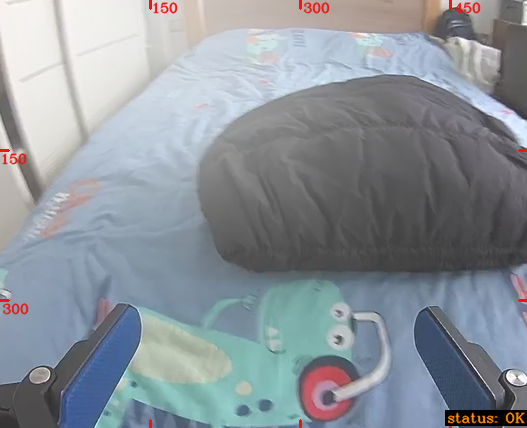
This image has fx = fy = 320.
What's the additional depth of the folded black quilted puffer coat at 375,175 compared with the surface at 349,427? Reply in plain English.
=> I'd say 9.2 cm.
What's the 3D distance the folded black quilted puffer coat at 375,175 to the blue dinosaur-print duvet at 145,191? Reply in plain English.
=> They're about 40.7 cm apart.
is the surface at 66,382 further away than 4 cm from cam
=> Yes
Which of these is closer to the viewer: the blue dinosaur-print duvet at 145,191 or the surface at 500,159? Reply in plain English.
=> Pretty sure it's the surface at 500,159.
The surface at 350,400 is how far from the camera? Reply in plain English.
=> Around 25.6 cm.
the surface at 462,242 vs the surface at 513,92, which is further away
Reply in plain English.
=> The surface at 513,92 is further.
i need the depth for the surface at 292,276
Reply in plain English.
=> 37.7 cm.
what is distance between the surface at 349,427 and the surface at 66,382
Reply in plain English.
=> Somewhere around 26.0 cm.
